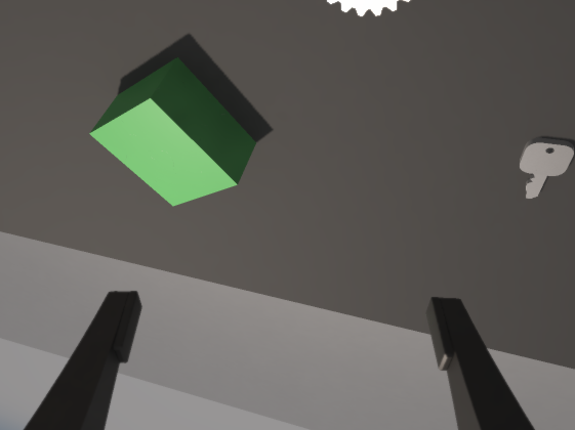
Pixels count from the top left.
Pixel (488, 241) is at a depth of 34 cm.
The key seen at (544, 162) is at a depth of 27 cm.
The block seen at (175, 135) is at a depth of 28 cm.
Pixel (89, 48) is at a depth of 30 cm.
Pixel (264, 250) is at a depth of 43 cm.
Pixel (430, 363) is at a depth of 263 cm.
